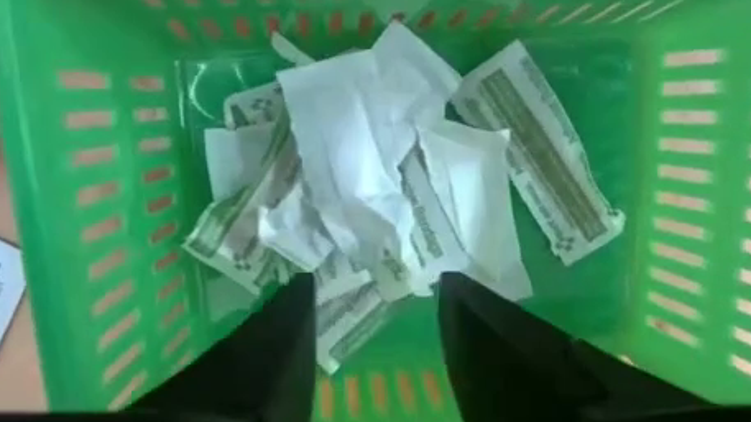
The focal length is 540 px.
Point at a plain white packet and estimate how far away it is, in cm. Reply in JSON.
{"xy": [464, 150], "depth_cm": 13.1}
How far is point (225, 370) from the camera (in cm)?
6.7
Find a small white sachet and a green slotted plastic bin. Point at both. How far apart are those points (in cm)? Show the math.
Small white sachet: pixel (503, 99), depth ≈ 13.5 cm
Green slotted plastic bin: pixel (687, 22), depth ≈ 12.7 cm
Difference across the image ≈ 4.5 cm
Depth difference = 13.5 − 12.7 = 0.8 cm
Total distance = √(difference across the image² + depth difference²) = √(4.5² + 0.8²) = 4.6 cm
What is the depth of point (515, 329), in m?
0.08
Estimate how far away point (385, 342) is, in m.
0.15
